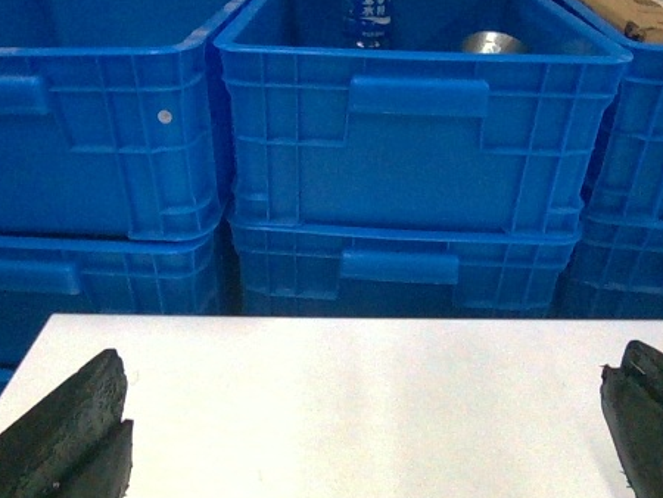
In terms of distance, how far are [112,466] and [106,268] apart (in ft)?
1.409

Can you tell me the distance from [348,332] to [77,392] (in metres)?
0.406

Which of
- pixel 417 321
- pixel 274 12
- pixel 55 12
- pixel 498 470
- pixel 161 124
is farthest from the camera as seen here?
pixel 55 12

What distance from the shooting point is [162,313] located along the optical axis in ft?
1.709

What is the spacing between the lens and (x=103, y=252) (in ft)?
1.606

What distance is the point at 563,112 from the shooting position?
45.6 cm

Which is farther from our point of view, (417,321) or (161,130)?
(417,321)

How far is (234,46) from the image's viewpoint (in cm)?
43.9

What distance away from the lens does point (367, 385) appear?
439mm

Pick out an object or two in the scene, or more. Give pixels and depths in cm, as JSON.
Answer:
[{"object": "white bench", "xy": [354, 429], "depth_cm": 40.6}]

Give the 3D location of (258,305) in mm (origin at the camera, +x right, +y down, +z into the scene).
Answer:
(-71, 55, 576)

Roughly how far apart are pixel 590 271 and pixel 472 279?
5.12 inches

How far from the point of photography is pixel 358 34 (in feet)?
2.403

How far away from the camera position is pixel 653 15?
1.930 ft

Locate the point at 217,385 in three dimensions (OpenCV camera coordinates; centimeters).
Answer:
(-8.3, 9.9, 43.6)

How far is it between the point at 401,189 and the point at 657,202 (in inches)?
9.19

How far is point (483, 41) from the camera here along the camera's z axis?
0.627 meters

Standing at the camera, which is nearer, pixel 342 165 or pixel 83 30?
pixel 342 165
